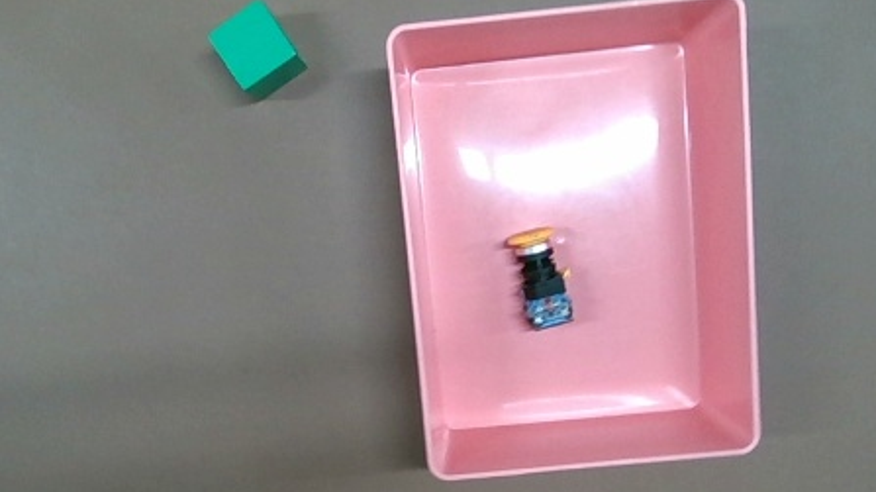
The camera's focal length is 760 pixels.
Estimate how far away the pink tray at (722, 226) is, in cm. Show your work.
Real span ≈ 32.4 cm
Edge pixels: (563, 11), (608, 466)
Span in pixels = √((608 - 563)² + (466 - 11)²) = 457 px
Depth = focal length · real span / span in pixels = 760 · 32.4 / 457 = 53.9 cm
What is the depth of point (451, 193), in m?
0.619
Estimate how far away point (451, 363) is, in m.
0.642
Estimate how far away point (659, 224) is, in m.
0.616
